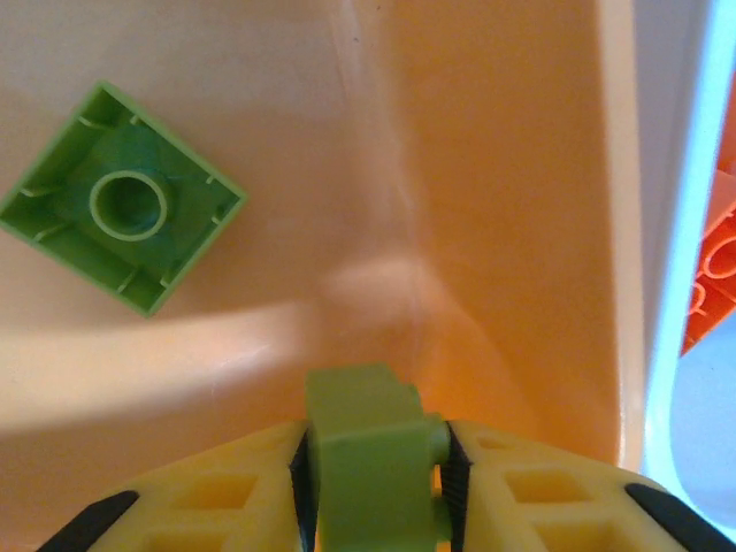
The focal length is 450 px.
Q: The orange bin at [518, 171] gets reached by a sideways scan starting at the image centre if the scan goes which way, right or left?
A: right
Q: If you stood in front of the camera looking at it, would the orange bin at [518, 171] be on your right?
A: no
